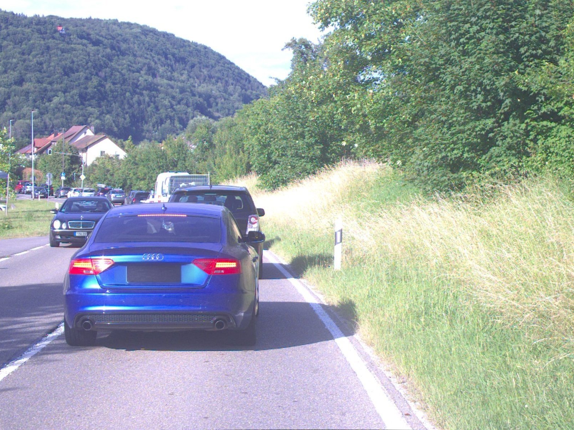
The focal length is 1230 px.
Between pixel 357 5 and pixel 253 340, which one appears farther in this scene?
pixel 357 5

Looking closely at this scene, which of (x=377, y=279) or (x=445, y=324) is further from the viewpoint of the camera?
(x=377, y=279)

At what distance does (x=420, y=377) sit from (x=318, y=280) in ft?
36.8

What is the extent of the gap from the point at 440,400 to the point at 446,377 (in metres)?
0.58

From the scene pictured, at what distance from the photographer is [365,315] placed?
1412cm

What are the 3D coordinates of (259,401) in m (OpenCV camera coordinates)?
(-0.20, 1.35, 8.96)

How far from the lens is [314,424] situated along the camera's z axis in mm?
7996

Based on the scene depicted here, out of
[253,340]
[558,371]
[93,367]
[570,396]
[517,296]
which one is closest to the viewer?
[570,396]

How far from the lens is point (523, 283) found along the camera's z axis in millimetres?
13108

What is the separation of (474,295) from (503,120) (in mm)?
15289

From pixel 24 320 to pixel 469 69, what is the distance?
58.1ft

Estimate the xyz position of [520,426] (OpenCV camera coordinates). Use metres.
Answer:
(1.38, 1.24, 7.23)

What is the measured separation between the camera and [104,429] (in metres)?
7.93

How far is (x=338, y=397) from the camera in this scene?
9010mm

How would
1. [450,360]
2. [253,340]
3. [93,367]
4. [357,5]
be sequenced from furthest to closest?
[357,5], [253,340], [93,367], [450,360]

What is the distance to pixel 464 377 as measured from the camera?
896 cm

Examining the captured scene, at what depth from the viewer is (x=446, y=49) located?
1165 inches

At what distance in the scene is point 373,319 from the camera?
13134mm

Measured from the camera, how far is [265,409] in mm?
8524

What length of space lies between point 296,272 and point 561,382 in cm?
1524

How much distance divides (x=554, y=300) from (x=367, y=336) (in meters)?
2.16

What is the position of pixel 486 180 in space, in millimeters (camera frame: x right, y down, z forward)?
(4738, -814, 29122)

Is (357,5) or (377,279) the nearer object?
(377,279)
